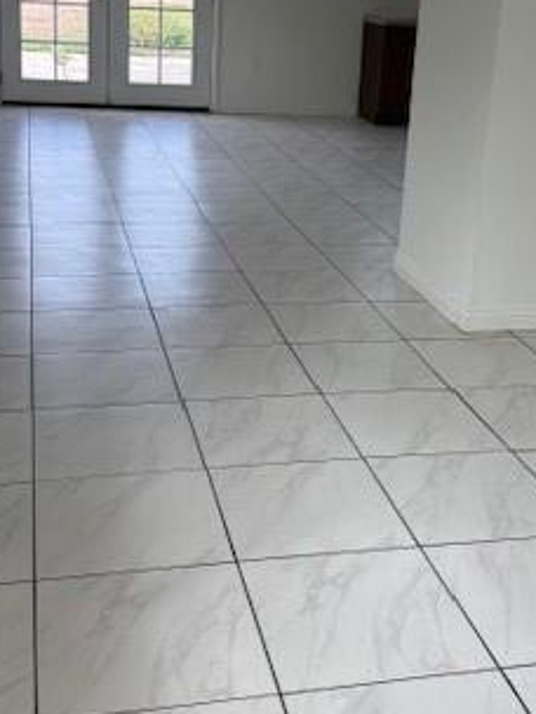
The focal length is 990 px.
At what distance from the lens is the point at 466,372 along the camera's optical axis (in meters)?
3.39

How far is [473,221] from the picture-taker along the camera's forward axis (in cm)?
364

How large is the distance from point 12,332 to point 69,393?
549 millimetres

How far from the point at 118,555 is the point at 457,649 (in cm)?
77

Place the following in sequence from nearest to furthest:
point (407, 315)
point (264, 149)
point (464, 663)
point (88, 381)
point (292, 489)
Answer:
point (464, 663)
point (292, 489)
point (88, 381)
point (407, 315)
point (264, 149)

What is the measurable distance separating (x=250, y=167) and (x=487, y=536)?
4.35 meters

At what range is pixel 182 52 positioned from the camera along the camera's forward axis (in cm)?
835

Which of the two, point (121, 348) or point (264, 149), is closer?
point (121, 348)

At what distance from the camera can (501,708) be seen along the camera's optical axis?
191 cm

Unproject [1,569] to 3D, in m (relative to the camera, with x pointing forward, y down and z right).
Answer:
(2.23, 0.45, -0.58)

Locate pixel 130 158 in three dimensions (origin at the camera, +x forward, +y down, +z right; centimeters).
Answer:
(641, -131, -91)

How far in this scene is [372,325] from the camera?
3769 mm

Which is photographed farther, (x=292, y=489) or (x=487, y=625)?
(x=292, y=489)

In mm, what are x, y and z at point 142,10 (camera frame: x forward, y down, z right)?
(8115, -2938, -1070)

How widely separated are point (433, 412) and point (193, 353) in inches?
33.9

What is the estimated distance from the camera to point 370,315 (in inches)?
152

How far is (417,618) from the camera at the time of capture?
2.14 meters

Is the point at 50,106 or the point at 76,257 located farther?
the point at 50,106

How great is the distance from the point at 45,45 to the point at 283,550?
6.74 m

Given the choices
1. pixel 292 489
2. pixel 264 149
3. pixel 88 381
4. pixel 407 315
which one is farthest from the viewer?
pixel 264 149

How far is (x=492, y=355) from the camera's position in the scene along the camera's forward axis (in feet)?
11.6

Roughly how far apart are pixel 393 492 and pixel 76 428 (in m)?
0.91

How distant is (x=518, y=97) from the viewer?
345 cm
